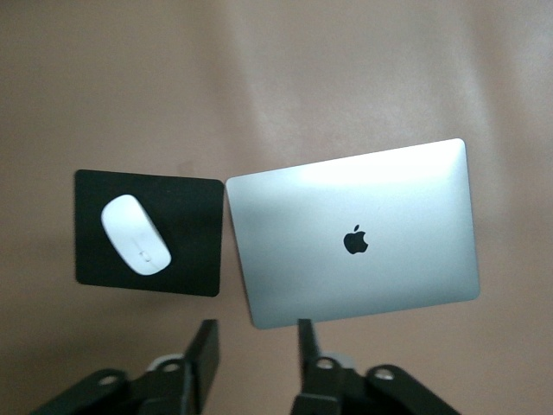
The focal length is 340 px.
**Question:** Depth estimate for pixel (x=367, y=60), please.
**Answer:** 41.0 cm

**Question:** what is distance of pixel (x=149, y=98) to the camera
**Answer:** 43.0 cm

**Question:** whats closer to the camera pixel (x=392, y=106) or pixel (x=300, y=400)
**Answer:** Pixel (x=300, y=400)

